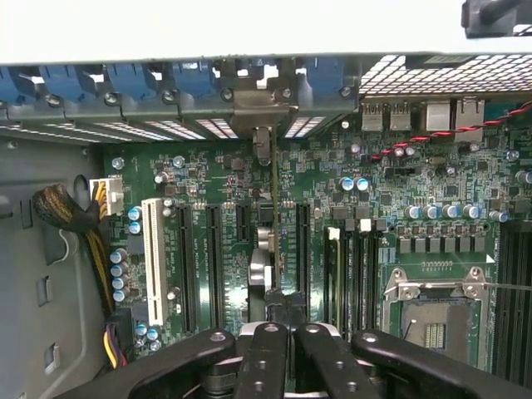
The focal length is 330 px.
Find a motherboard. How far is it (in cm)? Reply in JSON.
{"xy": [383, 241], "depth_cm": 22.8}
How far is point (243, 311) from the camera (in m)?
0.233
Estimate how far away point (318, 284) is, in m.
0.230
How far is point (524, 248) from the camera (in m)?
0.228
